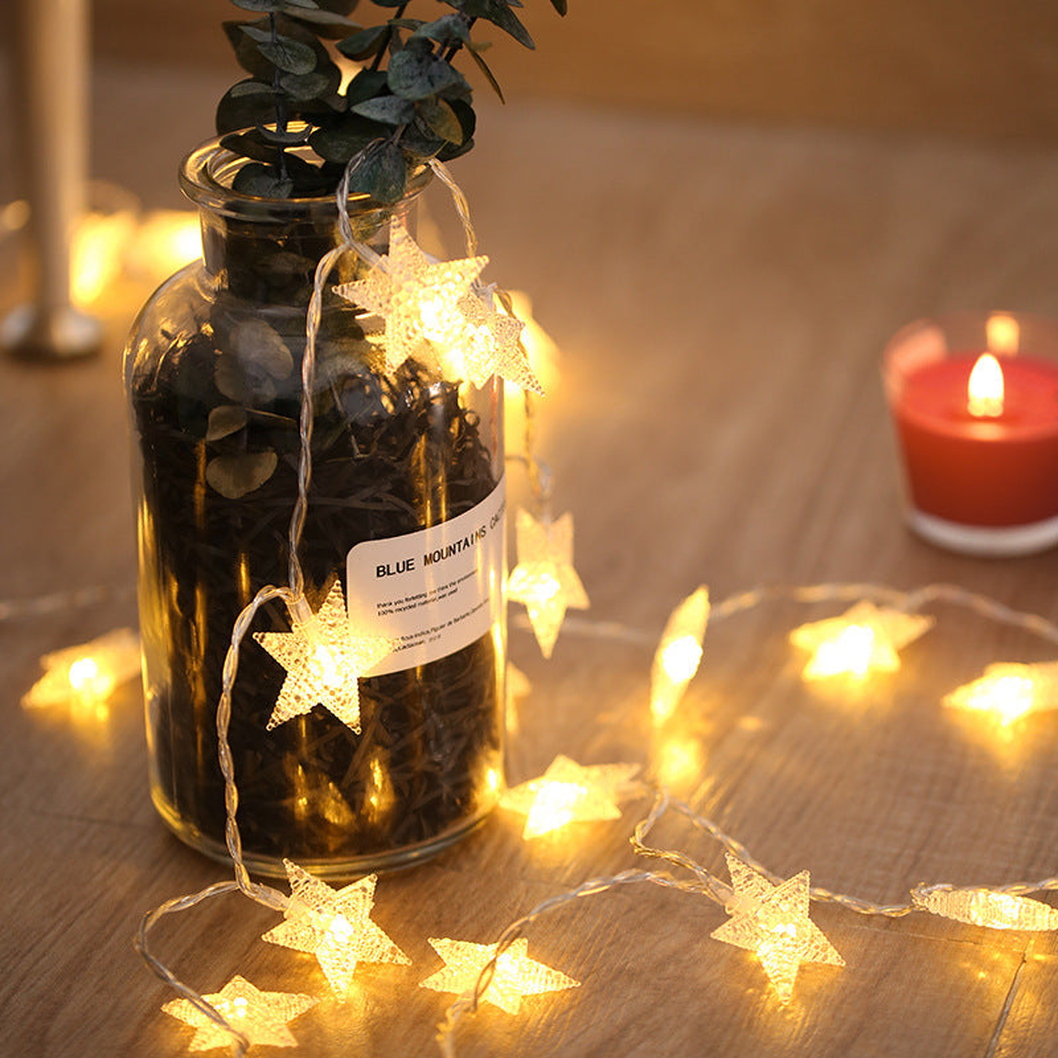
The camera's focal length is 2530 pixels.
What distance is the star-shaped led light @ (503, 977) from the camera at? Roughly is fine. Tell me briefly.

It's 27 in away.

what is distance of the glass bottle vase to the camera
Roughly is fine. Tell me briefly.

Approximately 26 in.

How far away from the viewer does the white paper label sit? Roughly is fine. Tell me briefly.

Approximately 27 in.

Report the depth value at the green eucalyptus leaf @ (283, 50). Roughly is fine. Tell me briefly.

Looks like 25 in.

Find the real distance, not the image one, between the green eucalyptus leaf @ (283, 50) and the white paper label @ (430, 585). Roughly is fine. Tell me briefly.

It's about 6 in.

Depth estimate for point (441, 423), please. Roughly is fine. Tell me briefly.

26 in, roughly.

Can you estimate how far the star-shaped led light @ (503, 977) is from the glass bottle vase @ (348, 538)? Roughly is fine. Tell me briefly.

They're about 5 in apart.

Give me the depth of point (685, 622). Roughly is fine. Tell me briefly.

Maybe 32 in.

